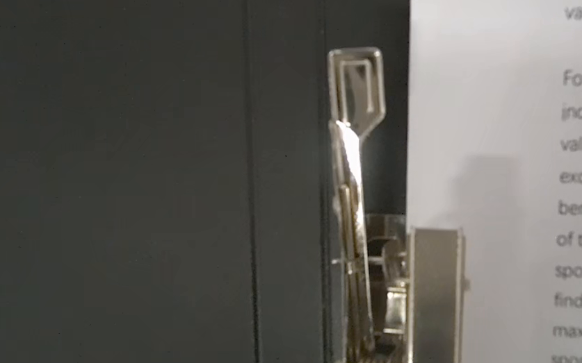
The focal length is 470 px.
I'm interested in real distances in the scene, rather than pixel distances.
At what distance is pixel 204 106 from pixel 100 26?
0.132ft

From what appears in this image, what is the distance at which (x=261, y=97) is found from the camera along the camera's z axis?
0.130 metres

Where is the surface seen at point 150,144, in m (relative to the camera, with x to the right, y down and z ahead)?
(-0.036, -0.010, 0.147)

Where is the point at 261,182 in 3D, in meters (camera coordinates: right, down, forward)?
(-0.006, 0.000, 0.132)

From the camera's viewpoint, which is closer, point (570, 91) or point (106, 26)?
point (570, 91)

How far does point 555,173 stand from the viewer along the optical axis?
97mm

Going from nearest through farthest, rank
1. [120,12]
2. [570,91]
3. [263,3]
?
1. [570,91]
2. [263,3]
3. [120,12]

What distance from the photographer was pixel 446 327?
0.093 m

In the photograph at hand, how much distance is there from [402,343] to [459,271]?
0.038 meters

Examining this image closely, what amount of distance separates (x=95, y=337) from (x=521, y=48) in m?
0.142

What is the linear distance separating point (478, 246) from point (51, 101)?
5.13 inches

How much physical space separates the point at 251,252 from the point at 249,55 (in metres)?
0.049

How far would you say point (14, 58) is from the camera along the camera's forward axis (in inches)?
6.68

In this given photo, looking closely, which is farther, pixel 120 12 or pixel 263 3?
pixel 120 12

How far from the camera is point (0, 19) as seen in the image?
0.567 ft

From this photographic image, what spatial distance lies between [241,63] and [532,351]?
10.2 cm

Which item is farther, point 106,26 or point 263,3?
point 106,26

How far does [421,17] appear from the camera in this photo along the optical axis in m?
0.108

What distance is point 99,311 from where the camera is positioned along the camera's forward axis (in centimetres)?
15.9

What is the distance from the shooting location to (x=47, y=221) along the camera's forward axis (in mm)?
166

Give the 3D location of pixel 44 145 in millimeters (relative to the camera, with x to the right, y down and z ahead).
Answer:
(-69, -10, 165)

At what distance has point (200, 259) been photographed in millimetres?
142

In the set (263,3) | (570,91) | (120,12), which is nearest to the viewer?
(570,91)
